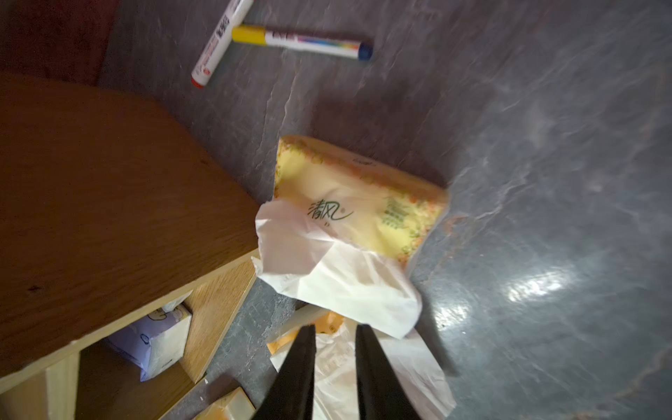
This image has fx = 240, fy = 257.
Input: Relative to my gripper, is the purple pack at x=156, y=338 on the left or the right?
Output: Left
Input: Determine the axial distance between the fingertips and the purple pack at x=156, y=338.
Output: 13.1 centimeters
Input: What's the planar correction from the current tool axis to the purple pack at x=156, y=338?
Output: 22.2 centimeters left, then 18.4 centimeters down
